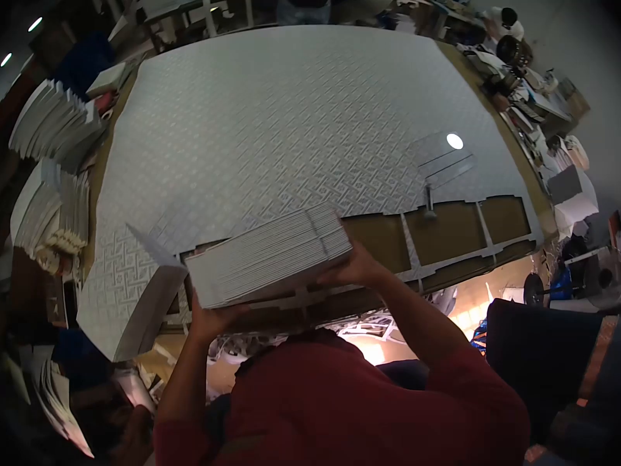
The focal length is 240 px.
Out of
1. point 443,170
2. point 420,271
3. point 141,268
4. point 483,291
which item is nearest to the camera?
point 141,268

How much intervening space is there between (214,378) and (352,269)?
1274 millimetres

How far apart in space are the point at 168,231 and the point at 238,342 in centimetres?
83.8

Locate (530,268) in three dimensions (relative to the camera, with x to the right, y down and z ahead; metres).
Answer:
(2.023, 0.350, 1.468)

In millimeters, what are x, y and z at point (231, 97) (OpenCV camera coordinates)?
(-257, -436, 648)

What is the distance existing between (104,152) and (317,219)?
81.3 cm

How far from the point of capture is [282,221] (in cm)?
39.0

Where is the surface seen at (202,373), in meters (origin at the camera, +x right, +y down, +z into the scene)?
(-0.205, 0.268, 0.360)

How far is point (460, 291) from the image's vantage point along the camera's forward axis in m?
1.417

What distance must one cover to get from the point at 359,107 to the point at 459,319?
1521 mm

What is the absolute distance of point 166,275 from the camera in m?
0.397

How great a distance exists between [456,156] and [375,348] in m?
1.157

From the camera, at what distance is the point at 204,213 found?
1.789 feet

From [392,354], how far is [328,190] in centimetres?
121.2

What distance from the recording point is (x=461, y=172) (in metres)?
0.608

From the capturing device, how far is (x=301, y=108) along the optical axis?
2.099 ft

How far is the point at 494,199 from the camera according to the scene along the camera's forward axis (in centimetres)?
59.8

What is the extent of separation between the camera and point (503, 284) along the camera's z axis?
144.7 cm

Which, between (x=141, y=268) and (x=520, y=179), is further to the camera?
(x=520, y=179)

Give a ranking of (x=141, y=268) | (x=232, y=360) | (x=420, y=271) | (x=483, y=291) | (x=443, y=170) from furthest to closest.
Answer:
(x=483, y=291)
(x=232, y=360)
(x=443, y=170)
(x=420, y=271)
(x=141, y=268)

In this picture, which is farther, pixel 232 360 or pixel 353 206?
pixel 232 360

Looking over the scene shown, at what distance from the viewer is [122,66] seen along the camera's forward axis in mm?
652
